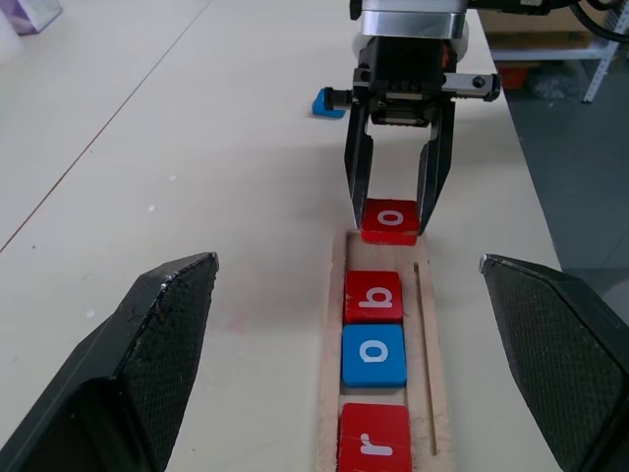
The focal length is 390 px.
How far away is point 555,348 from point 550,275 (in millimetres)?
15

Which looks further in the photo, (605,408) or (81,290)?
(81,290)

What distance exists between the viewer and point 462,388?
0.594 ft

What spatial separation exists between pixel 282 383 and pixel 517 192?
0.204 meters

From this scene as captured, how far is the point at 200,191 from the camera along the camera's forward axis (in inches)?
11.05

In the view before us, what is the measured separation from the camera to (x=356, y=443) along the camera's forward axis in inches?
6.48

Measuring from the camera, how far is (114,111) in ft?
1.195

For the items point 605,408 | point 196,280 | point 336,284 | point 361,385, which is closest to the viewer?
point 605,408

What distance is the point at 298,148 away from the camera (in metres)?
0.309

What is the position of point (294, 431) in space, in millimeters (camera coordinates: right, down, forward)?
(-9, 85, 171)

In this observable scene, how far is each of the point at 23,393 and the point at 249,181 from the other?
0.183 metres

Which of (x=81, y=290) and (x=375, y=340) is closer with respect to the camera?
(x=375, y=340)

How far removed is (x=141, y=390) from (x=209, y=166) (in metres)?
0.257

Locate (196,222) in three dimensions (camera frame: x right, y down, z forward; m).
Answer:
(-0.080, -0.012, 0.260)

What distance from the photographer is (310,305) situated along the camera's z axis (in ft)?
0.702

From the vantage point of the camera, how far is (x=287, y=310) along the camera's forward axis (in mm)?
213

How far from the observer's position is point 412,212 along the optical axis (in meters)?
0.223
